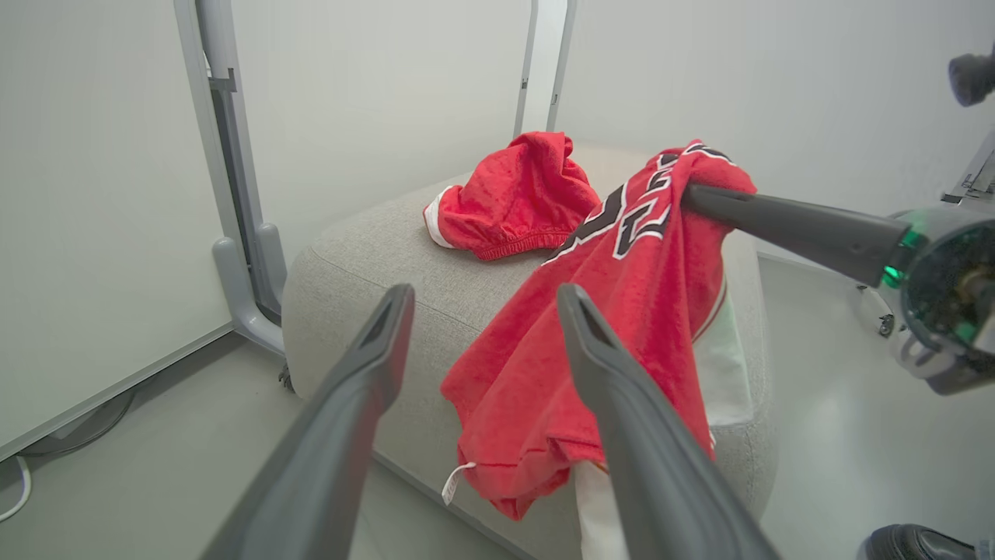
Q: Compared with the left side of the image, does the right side show less or more of the wheeled grey leg at (253, 325)?
A: less
Q: Is a rightward sweep from the image centre the one that risks meeting the wheeled grey leg at (253, 325)?
A: no
